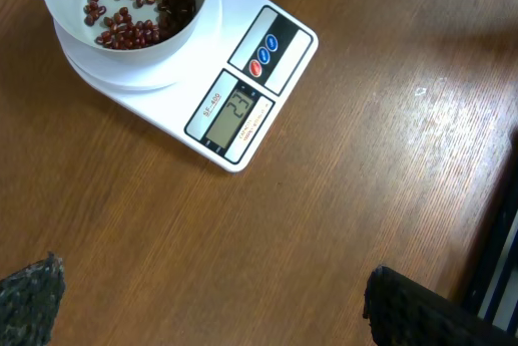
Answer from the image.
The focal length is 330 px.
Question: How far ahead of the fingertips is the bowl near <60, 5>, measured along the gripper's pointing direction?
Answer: 19.3 centimetres

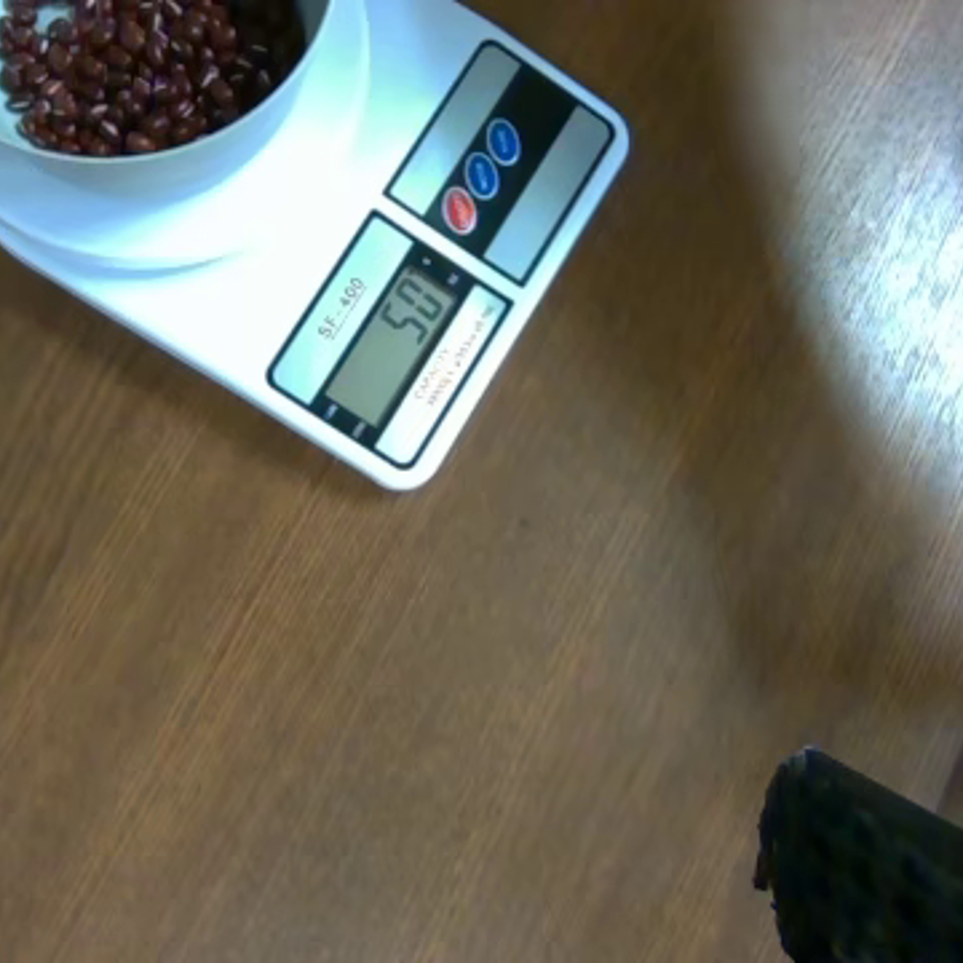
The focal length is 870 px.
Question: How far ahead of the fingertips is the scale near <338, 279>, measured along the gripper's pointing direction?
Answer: 21.0 centimetres

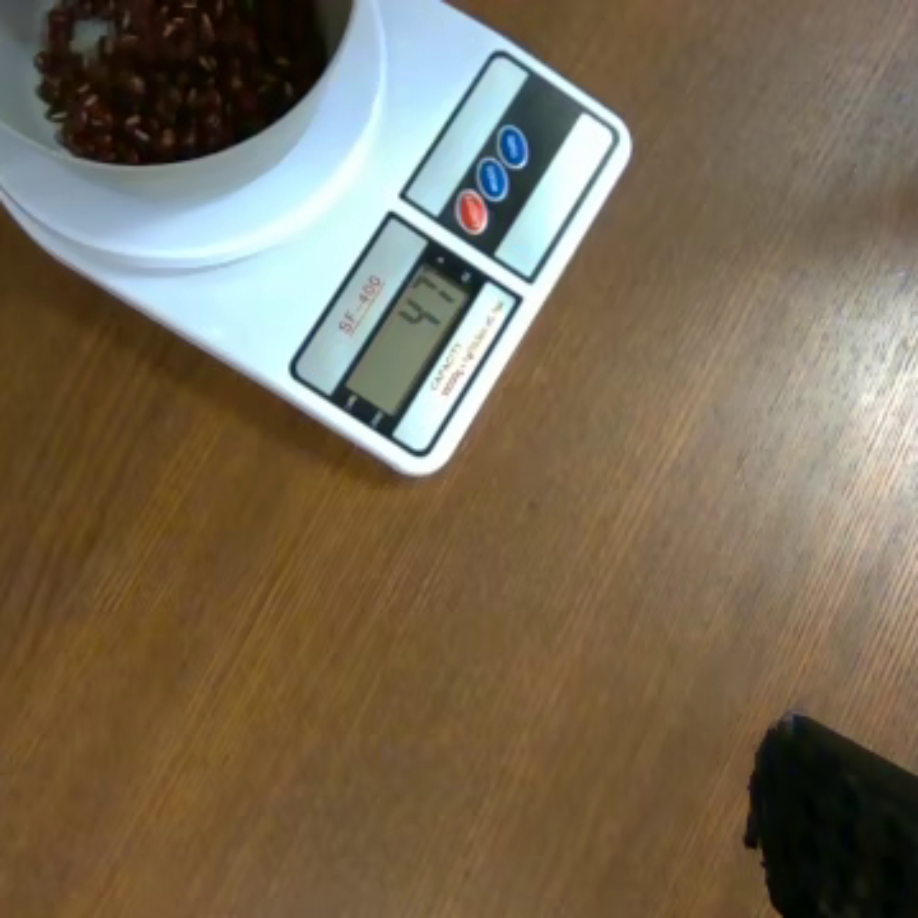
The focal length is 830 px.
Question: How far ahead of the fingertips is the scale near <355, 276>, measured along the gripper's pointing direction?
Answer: 21.2 centimetres

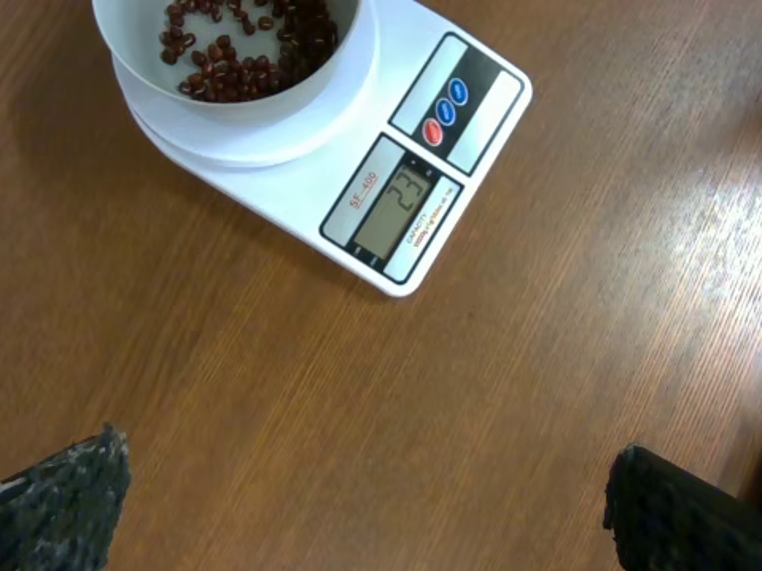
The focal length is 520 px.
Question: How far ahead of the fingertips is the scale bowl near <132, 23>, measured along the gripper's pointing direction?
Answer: 20.6 centimetres

